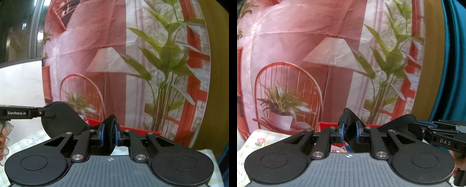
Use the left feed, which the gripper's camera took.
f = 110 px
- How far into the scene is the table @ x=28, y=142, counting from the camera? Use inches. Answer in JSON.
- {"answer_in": 16}
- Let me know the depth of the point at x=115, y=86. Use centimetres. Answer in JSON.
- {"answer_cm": 51}
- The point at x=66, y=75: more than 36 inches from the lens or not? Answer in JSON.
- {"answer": false}
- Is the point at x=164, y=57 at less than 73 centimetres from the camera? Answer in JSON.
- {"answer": true}
